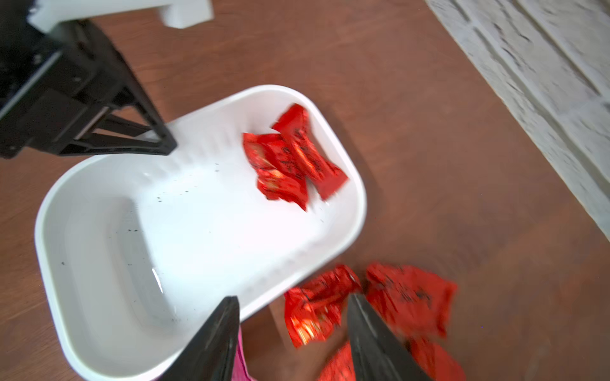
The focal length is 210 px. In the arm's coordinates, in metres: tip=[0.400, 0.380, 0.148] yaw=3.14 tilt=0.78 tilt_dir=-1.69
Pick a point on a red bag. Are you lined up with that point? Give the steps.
Red bag: pixel (313, 314)
Going straight down, the gripper lands at: (285, 288)
Error right in the image ≈ 0.026 m
Error up in the image ≈ -0.023 m
Image right, in the arm's axes = (cos(yaw), sin(yaw)) = (cos(3.14), sin(3.14)) = (-1.000, 0.002)
Image up, in the arm's axes = (-sin(yaw), cos(yaw)) = (-0.002, -1.000)
Move = error right × image right + error up × image up = 0.026 × (-1.000, 0.002) + (-0.023) × (-0.002, -1.000) = (-0.026, 0.023) m
Target = tip + move = (0.400, 0.380) + (-0.026, 0.023) = (0.374, 0.403) m
Length of the move = √((-0.026)² + 0.023²) = 0.035 m
Lined up (within 0.02 m)? 0.035 ≥ 0.02, so no
